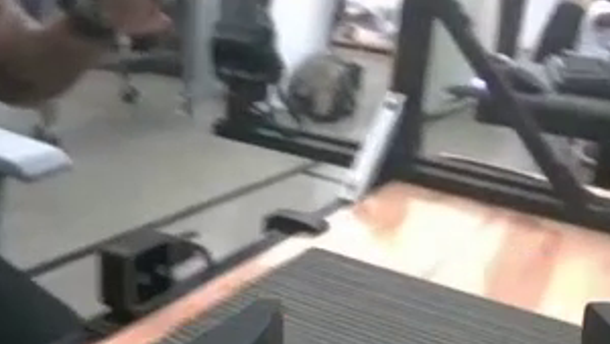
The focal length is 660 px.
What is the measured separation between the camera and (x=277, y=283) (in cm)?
53.7

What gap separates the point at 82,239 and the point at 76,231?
76 millimetres

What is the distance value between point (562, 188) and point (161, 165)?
2.869 m

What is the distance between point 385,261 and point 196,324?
0.641 feet

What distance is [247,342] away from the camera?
0.088m

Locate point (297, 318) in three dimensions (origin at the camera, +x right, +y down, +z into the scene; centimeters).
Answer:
(-0.4, 10.7, 48.3)

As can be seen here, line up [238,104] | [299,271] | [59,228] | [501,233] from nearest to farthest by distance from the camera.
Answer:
[299,271]
[501,233]
[238,104]
[59,228]

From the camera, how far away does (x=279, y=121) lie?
97.7cm

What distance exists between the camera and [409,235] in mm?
666

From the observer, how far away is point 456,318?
498mm

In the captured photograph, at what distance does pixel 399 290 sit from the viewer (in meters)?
0.539

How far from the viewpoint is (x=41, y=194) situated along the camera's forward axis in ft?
9.664

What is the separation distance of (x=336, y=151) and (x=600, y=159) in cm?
57.8

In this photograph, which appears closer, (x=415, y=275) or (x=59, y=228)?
(x=415, y=275)

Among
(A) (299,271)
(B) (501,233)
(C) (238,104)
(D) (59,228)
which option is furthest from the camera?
(D) (59,228)

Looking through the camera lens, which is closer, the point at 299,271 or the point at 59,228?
the point at 299,271

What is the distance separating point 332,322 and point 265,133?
50.7cm

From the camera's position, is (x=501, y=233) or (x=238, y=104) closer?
(x=501, y=233)

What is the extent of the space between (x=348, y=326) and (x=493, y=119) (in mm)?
410

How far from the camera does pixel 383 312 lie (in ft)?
1.645

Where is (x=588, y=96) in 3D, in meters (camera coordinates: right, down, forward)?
(0.526, -0.140, 1.187)

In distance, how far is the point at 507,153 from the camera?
2.643ft

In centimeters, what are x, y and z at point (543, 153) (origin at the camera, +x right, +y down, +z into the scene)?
(28.1, -2.2, 75.4)
